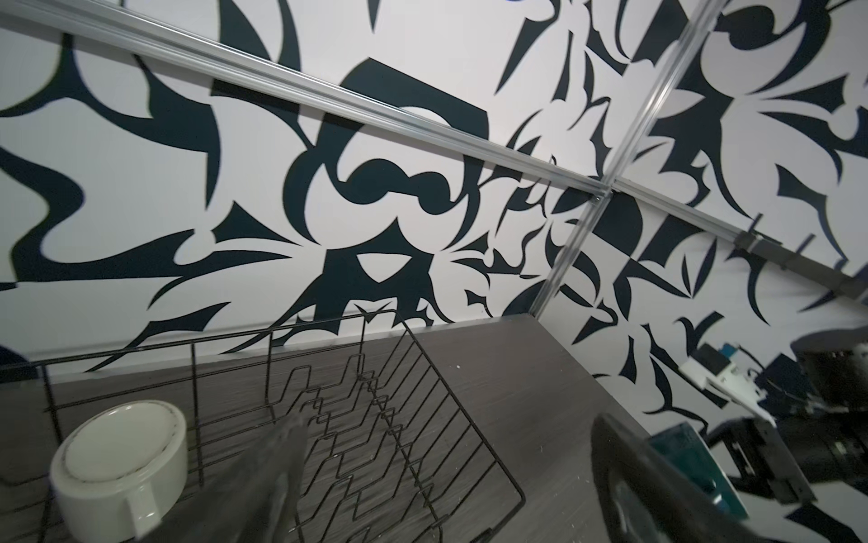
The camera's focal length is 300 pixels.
Compared with the white mug @ (x=119, y=464), which side is the dish rack @ (x=405, y=476) on in the image, left or right?
A. left B. right
B
For the white mug @ (x=119, y=464) to reach the dish rack @ (x=405, y=476), which depth direction relative to the camera is needed: farther or closer?
A. closer B. farther
B
Hey, if I want the gripper to keep clear of the white mug @ (x=119, y=464), should it head down or up in the picture?
A. up B. down
A
